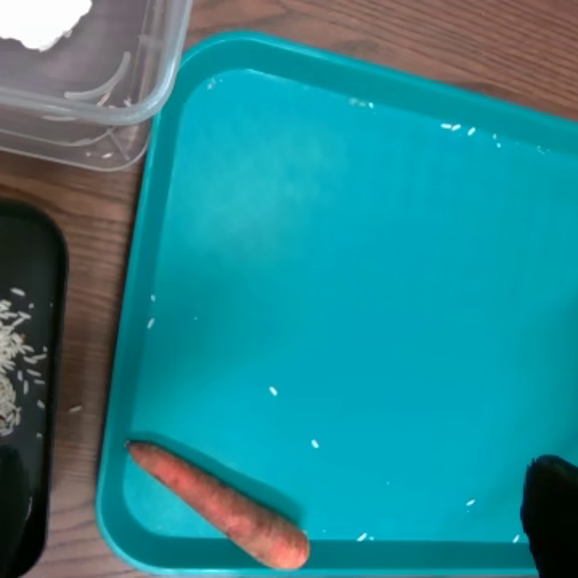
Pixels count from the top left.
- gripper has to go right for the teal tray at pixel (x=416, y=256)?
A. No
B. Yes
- B
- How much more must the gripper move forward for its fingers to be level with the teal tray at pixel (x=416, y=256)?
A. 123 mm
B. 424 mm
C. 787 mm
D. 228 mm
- D
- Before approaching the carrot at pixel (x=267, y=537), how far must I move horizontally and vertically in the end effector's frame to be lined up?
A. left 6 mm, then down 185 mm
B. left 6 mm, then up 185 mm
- A
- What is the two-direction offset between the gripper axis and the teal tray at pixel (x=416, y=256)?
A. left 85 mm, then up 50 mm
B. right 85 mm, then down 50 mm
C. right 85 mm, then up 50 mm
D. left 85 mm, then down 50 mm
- B
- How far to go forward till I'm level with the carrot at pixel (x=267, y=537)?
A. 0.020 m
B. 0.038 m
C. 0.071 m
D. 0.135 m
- D
